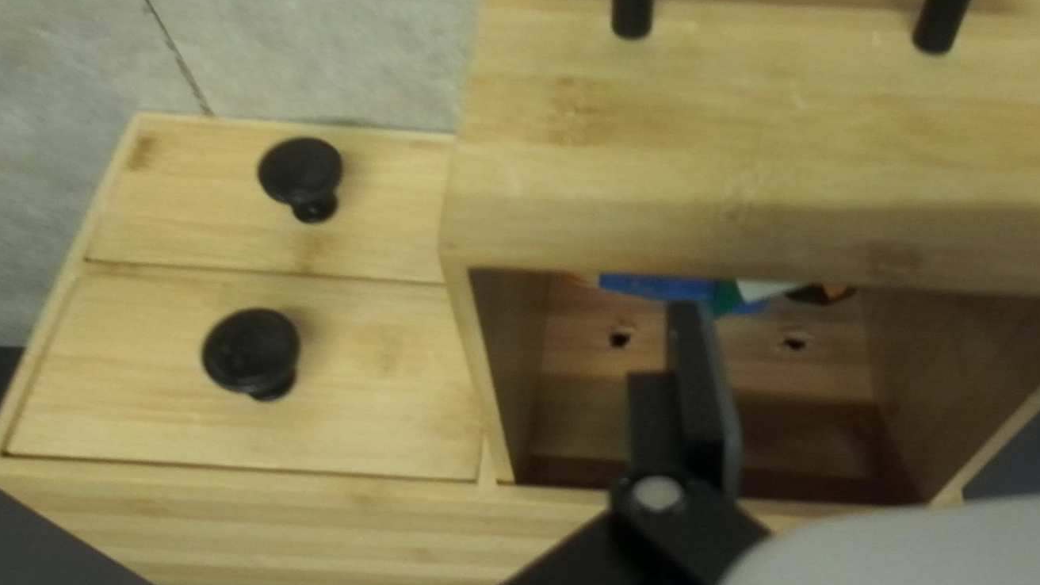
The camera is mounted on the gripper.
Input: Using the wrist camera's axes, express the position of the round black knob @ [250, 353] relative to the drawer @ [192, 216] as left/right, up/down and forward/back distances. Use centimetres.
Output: 4.6 to the right, 5.1 down and 5.2 back
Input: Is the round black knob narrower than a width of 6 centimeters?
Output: Yes
